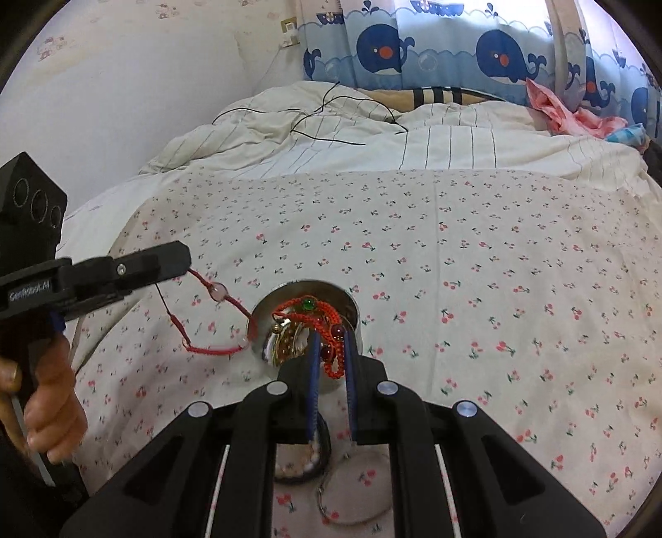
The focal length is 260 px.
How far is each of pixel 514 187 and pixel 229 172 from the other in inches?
27.68

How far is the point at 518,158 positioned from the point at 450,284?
0.451 meters

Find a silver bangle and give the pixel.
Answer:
[355,488]

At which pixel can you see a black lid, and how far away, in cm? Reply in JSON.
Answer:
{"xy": [299, 467], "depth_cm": 16.2}

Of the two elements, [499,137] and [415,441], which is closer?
[415,441]

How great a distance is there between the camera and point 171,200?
1.473 feet

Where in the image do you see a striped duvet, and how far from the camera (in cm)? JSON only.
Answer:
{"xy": [372, 137], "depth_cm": 63.0}

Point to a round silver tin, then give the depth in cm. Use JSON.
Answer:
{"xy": [355, 314], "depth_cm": 21.2}

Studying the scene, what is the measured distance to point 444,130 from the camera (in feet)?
1.696

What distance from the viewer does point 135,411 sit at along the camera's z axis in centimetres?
19.8

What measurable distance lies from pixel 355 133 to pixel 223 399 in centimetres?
73.7

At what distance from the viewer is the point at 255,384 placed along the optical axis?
223 mm

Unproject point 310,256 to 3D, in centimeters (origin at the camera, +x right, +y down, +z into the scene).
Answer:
(-2.9, -2.8, 34.0)

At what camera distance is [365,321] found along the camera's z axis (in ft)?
0.840

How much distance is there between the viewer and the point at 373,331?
243 mm

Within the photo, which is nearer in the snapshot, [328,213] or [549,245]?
[549,245]

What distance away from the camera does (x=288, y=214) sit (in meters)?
0.412

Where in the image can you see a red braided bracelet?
[326, 326]

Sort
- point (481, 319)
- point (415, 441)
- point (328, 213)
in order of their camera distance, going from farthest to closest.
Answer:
1. point (328, 213)
2. point (481, 319)
3. point (415, 441)

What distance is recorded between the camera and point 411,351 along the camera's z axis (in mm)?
211

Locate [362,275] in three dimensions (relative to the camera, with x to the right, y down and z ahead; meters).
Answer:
(0.036, -0.003, 0.303)

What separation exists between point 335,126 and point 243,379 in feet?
2.519

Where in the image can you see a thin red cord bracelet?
(215,323)
